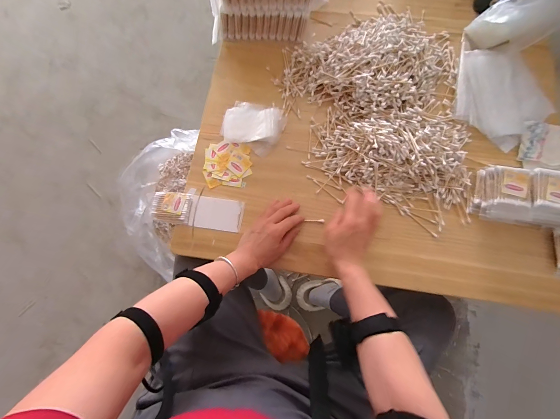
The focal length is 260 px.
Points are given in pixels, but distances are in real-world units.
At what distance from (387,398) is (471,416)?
0.659 meters

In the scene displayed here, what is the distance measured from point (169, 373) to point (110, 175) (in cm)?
91.9

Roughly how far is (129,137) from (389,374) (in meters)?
1.169

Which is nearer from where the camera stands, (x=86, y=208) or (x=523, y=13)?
(x=523, y=13)

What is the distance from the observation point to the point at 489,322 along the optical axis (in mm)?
712

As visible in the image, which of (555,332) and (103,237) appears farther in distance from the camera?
(103,237)

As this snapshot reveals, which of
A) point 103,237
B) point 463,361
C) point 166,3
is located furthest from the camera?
point 166,3

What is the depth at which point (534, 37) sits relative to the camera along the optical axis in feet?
1.735

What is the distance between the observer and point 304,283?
89.7 centimetres

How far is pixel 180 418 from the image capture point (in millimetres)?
257

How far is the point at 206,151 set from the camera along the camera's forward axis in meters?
0.533

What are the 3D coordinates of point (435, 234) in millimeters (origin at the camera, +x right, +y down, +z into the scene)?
(289, 48, 493)

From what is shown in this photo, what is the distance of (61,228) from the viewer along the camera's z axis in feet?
3.486

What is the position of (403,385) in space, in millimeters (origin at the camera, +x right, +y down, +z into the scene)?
(139, 198, 297)

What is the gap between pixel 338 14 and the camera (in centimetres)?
62.1

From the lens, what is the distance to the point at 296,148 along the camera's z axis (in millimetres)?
532

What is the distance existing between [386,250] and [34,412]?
502mm

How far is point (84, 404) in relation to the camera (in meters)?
0.225

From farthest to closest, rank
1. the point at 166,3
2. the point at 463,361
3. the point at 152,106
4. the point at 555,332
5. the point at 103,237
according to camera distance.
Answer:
the point at 166,3, the point at 152,106, the point at 103,237, the point at 463,361, the point at 555,332

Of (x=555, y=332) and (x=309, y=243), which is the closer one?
(x=309, y=243)

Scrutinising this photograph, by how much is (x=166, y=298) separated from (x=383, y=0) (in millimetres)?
789

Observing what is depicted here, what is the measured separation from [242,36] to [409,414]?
2.411 ft

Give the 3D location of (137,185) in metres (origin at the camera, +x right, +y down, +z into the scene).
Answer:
(-0.448, -0.077, 0.829)
